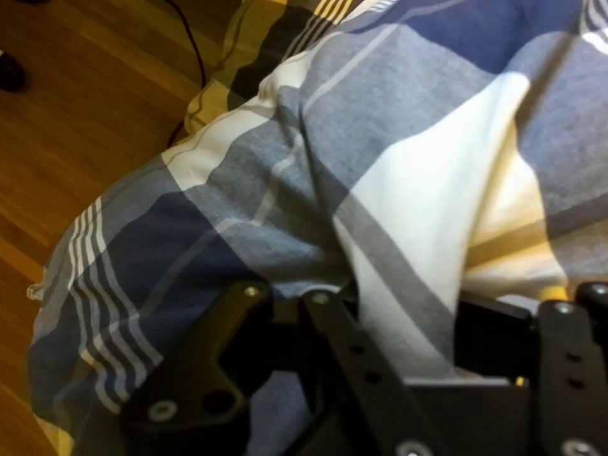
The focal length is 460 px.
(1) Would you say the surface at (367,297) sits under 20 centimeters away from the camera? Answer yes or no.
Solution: Yes.
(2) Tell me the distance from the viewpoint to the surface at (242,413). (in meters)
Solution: Depth: 0.089 meters.
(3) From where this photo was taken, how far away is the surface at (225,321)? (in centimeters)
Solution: Looks like 11.0 centimeters.
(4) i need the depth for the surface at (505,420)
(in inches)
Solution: It's about 3.2 inches away.
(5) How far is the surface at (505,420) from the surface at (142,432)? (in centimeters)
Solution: Looks like 6.3 centimeters.
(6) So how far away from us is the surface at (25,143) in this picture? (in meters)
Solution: Its depth is about 1.455 meters.
